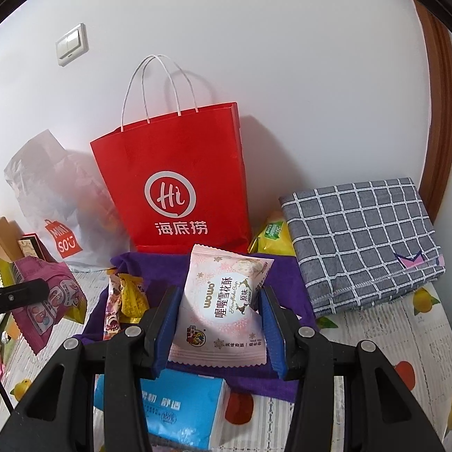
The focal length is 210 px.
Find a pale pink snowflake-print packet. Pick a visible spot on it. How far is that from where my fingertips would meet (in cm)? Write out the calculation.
Where the fingertips would meet: at (222, 295), depth ≈ 12.9 cm
Pale pink snowflake-print packet: at (218, 331), depth ≈ 10.0 cm
Forward = object depth - fingertip depth = 10.0 - 12.9 = -2.9 cm
Right of the fingertips ≈ -0.2 cm
Down from the fingertips ≈ 1.1 cm
Straight-line distance = sqrt(forward^2 + right^2 + down^2) = sqrt((-2.9)^2 + (-0.2)^2 + 1.1^2) = 3.1 cm
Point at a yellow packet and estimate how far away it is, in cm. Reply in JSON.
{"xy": [274, 239], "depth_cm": 36.9}
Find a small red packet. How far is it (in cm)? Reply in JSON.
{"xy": [65, 289], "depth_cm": 14.8}
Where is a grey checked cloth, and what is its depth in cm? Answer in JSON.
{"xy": [365, 245], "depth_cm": 31.8}
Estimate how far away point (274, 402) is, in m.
0.200
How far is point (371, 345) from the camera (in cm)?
6.2
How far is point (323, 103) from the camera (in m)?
0.305
